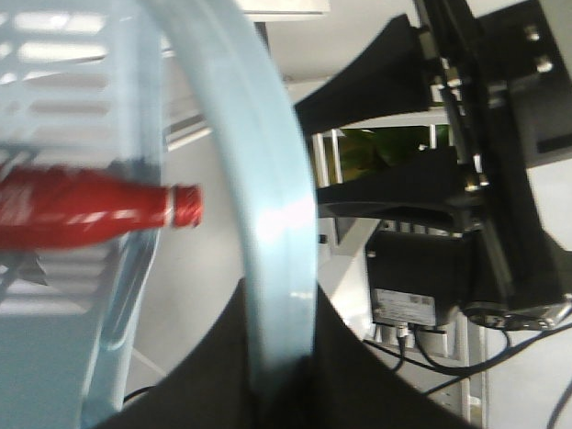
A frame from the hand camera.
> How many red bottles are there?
One.
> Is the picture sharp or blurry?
Somewhat blurry.
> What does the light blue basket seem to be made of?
It seems to be made of plastic.
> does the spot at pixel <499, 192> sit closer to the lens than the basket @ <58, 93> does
Yes
